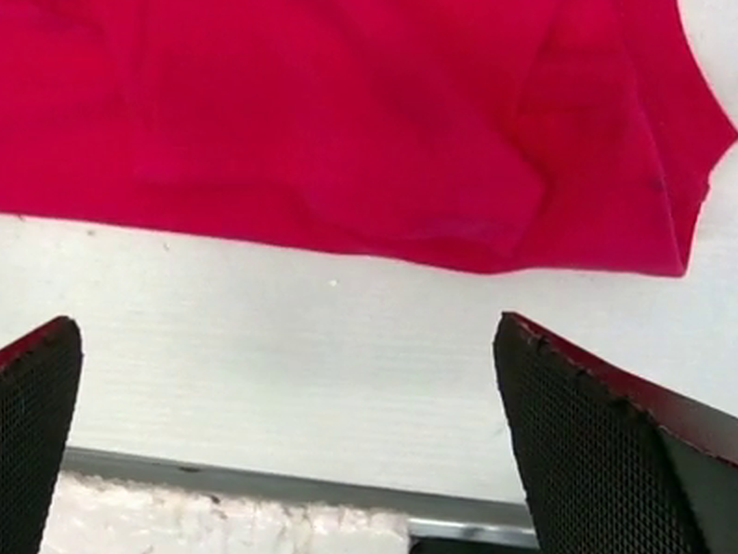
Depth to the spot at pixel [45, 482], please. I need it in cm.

12.8 cm

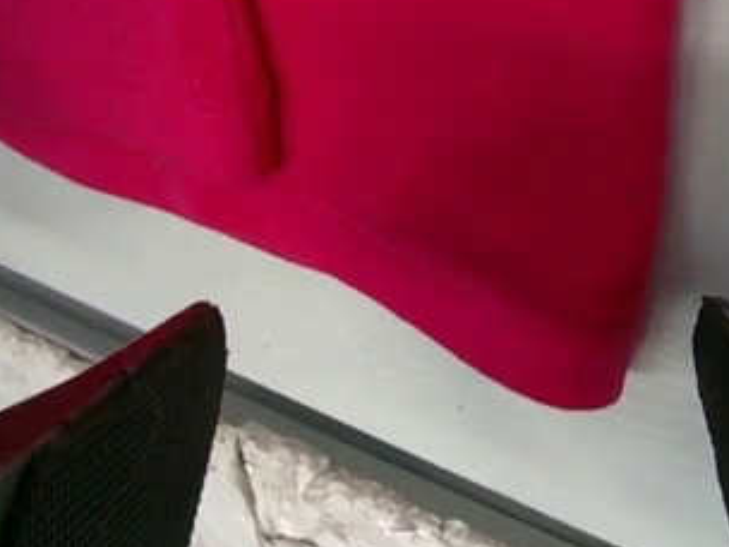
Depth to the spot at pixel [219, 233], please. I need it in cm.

22.3 cm

